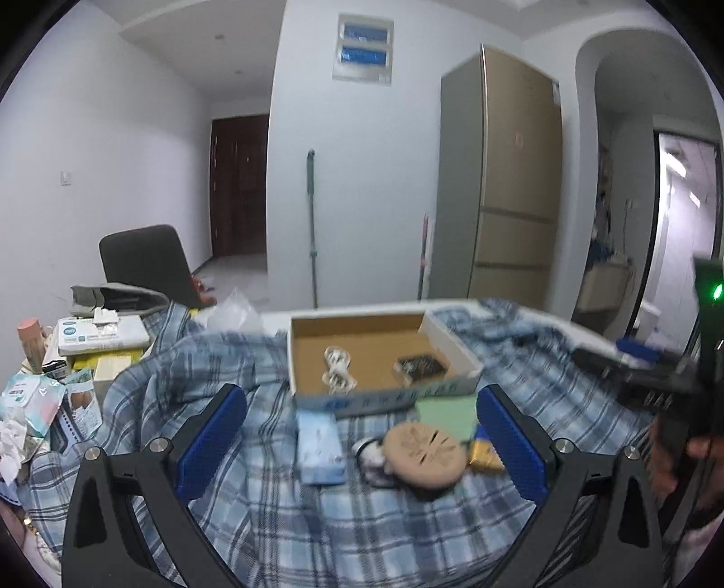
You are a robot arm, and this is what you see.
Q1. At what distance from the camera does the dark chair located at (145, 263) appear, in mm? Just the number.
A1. 734

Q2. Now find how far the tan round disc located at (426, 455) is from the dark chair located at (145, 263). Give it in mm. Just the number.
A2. 990

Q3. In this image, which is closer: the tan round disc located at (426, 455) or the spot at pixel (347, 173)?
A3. tan round disc located at (426, 455)

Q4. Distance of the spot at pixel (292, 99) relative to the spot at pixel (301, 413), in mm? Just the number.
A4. 1500

